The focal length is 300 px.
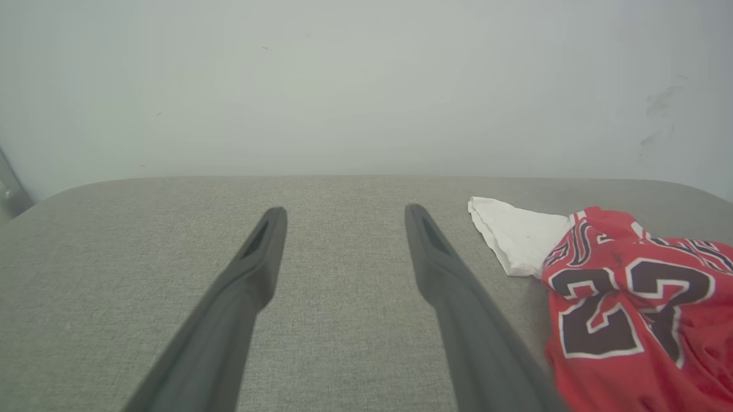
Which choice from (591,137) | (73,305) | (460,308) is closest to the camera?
(460,308)

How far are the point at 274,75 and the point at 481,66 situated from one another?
383 millimetres

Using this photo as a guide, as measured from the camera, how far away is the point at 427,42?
517 millimetres

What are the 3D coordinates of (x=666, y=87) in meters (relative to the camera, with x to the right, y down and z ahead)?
(0.644, -0.255, 0.611)

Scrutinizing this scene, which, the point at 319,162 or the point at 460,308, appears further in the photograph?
the point at 319,162

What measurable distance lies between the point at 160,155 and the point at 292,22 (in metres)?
0.366

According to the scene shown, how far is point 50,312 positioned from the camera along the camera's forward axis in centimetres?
22.1

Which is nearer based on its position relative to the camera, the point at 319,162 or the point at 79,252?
the point at 79,252

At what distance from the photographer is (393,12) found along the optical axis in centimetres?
48.6

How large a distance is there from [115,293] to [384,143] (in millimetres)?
487

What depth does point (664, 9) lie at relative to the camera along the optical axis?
1.730ft

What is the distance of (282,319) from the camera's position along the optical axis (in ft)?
0.755

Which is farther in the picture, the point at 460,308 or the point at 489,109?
the point at 489,109

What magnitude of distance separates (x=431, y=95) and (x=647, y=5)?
0.439m

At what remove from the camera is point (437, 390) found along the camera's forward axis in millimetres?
198

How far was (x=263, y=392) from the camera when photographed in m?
0.189

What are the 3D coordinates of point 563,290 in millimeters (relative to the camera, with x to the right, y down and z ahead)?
(135, 58, 208)

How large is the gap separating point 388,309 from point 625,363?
0.150m

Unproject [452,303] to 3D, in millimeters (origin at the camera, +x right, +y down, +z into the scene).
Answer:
(20, 22, 70)

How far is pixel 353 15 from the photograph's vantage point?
1.583 ft

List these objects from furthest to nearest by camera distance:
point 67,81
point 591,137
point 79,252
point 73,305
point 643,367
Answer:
point 591,137, point 67,81, point 79,252, point 73,305, point 643,367

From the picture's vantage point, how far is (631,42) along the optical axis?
555 mm

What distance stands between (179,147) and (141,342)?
0.468 meters
